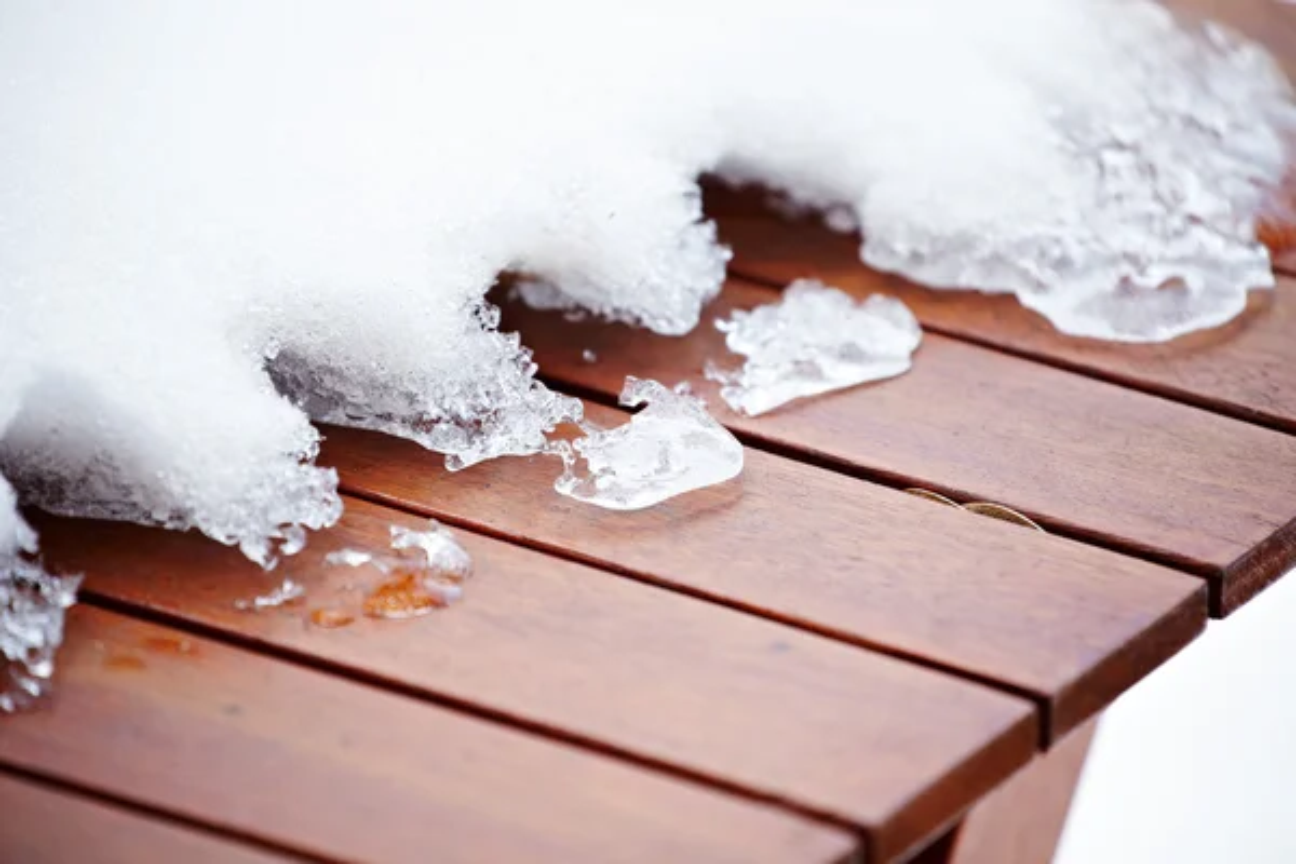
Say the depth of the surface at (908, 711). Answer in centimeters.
Around 67.7 cm
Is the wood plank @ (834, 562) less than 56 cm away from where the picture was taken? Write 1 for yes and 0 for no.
0
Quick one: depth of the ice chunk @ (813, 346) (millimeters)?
Around 842 mm
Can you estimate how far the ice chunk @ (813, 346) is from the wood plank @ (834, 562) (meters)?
Around 0.126 m
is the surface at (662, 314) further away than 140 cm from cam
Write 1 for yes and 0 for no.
0
